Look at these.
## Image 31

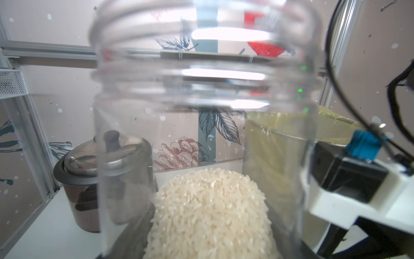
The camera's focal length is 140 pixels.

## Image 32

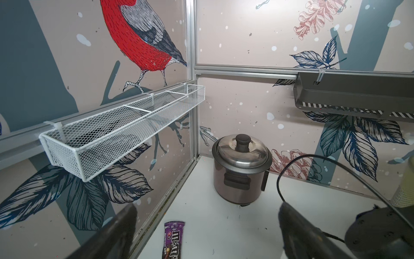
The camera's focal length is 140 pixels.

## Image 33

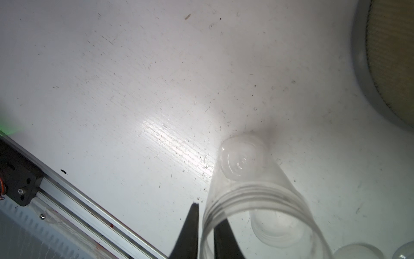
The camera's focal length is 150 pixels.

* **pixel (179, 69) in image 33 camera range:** 17.7 centimetres
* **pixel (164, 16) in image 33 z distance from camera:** 16.9 centimetres
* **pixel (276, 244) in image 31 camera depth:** 7.1 centimetres
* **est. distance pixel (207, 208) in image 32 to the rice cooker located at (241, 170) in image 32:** 19.9 centimetres
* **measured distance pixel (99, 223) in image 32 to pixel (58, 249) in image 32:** 7.8 centimetres
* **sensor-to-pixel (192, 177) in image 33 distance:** 20.1 centimetres
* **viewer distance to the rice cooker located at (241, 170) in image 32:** 43.4 centimetres
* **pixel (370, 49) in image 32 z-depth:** 45.4 centimetres
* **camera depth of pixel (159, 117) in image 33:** 19.2 centimetres
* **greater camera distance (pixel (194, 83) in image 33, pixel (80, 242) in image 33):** pixel (80, 242) in image 33
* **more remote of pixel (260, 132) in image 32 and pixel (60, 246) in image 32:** pixel (260, 132) in image 32
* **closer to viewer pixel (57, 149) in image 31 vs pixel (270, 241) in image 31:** pixel (270, 241) in image 31
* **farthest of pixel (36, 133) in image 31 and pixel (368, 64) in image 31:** pixel (368, 64) in image 31
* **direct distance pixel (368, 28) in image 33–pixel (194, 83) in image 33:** 17.2 centimetres
